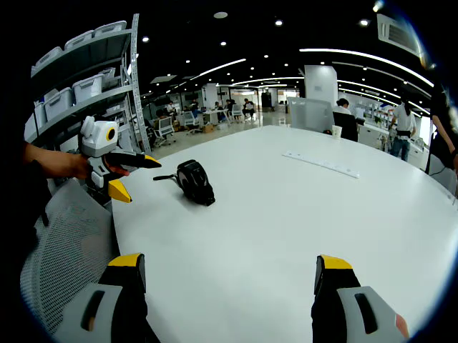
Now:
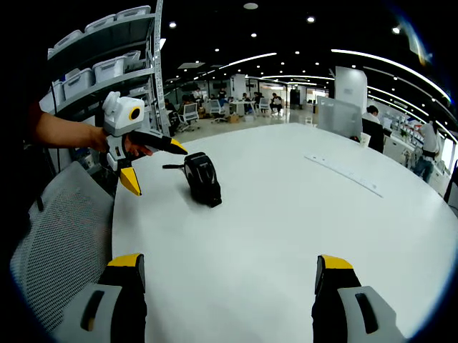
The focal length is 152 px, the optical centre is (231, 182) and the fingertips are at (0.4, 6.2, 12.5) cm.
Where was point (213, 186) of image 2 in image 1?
[206, 188]
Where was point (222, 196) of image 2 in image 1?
[214, 195]
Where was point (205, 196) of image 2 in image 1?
[199, 197]
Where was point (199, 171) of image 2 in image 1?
[193, 175]
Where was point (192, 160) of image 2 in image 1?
[185, 167]
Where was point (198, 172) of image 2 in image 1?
[192, 176]
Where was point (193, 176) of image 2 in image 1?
[188, 181]
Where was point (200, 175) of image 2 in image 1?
[195, 179]
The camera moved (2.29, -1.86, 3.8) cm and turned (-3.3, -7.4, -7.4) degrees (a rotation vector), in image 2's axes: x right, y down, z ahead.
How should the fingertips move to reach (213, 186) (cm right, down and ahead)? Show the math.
In image 1: (206, 188)
Lens distortion: small
Corrected for the turn = (206, 188) rotated by (3.3, 7.4, 7.4) degrees = (226, 177)
Parallax in x = 226 - 213 = 13 px
Pixels from centre = 226 - 231 = -5 px
Depth = (focal length * move right - pixels from centre * move ahead) / parallax = (152 * 2.29 - (-5) * 3.8) / 13 = (348.08 - (-19)) / 13 = 367.08 / 13 = 28.2 cm
Right of the camera: about -3.3 cm
Down from the camera: about 0.9 cm
From the fingertips = (right, down, depth) - fingertips = (-3.3, 0.9, 28.2) - (0.4, 6.2, 12.5) = (-3.7, -5.3, 15.7) cm
If I closed now, would that point be between the fingertips? no
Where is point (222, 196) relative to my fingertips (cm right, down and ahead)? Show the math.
In image 1: (214, 195)
Lens distortion: small
Corrected for the turn = (214, 195) rotated by (3.3, 7.4, 7.4) degrees = (233, 185)
Parallax in x = 233 - 222 = 11 px
Pixels from centre = 233 - 231 = 2 px
Depth = (focal length * move right - pixels from centre * move ahead) / parallax = (152 * 2.29 - 2 * 3.8) / 11 = (348.08 - 7.6) / 11 = 340.48 / 11 = 31.0 cm
Right of the camera: about -1.8 cm
Down from the camera: about 3.0 cm
From the fingertips = (right, down, depth) - fingertips = (-1.8, 3.0, 31.0) - (0.4, 6.2, 12.5) = (-2.2, -3.2, 18.5) cm
If I closed now, would that point be between the fingertips? no
